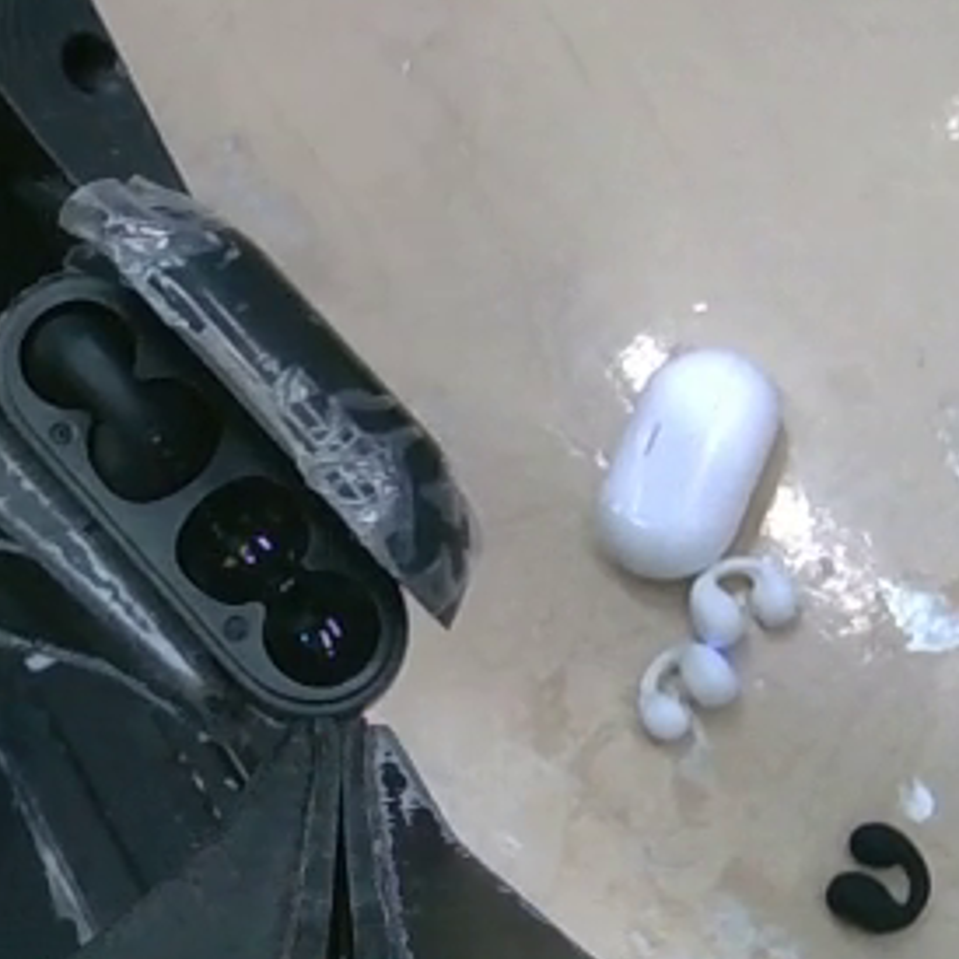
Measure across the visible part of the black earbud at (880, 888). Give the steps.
Real size ≈ 2.6 cm
Edge pixels: (861, 930), (905, 835)
Size in pixels = √((905 - 861)² + (930 - 835)²) = 105 px
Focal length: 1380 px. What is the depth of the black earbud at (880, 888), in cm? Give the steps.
Depth = focal length · real size / size in pixels = 1380 · 2.6 / 105 = 34.2 cm
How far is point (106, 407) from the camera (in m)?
0.170
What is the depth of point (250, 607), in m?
0.166
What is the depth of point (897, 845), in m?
0.337
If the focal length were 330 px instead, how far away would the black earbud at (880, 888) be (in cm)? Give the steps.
Depth = focal length · real size / size in pixels = 330 · 2.6 / 105 = 8.2 cm
